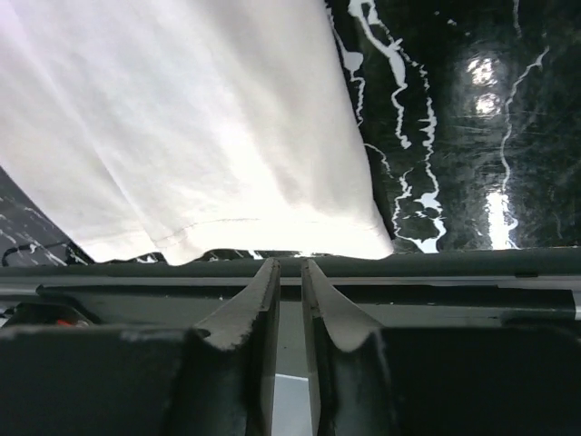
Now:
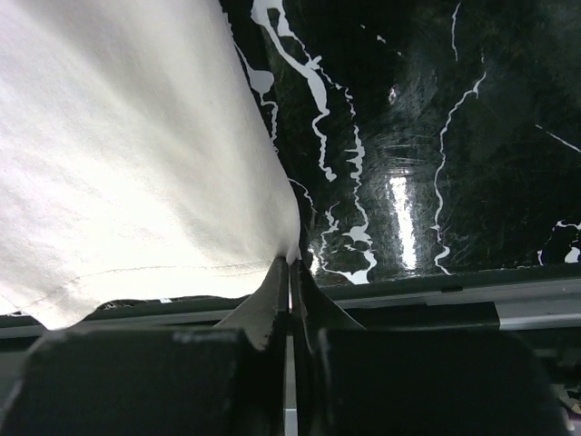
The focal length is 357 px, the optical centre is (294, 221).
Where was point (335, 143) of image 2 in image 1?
[411, 113]
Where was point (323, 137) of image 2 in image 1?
[401, 108]
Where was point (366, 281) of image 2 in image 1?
[435, 250]
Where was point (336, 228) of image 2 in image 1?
[409, 194]
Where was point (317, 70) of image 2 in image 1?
[398, 50]
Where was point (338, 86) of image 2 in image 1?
[414, 64]
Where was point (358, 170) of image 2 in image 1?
[429, 138]
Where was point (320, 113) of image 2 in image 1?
[399, 87]
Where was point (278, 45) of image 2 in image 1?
[367, 32]
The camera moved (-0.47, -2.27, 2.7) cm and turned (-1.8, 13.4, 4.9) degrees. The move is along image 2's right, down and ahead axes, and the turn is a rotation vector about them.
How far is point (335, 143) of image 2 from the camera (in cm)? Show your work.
Same point in image 1: (411, 113)
Lens distortion: small
With the camera's turn undone = (411, 113) rotated by (1.8, -13.4, -4.9) degrees = (315, 100)
Disparity in y = 100 − 143 = -43 px
Pixels from centre = 100 − 221 = -121 px
Depth = (focal length × move down − pixels from centre × move ahead) ÷ disparity = (357 × (-2.27) − (-121) × 2.7) ÷ (-43) = (-810.39 − (-326.7)) ÷ (-43) = -483.69 ÷ (-43) = 11.2 cm
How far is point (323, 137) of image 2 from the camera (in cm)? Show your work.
Same point in image 1: (401, 108)
Lens distortion: small
With the camera's turn undone = (401, 108) rotated by (1.8, -13.4, -4.9) degrees = (305, 95)
Disparity in y = 95 − 137 = -42 px
Pixels from centre = 95 − 221 = -126 px
Depth = (focal length × move down − pixels from centre × move ahead) ÷ disparity = (357 × (-2.27) − (-126) × 2.7) ÷ (-42) = (-810.39 − (-340.2)) ÷ (-42) = -470.19 ÷ (-42) = 11.2 cm
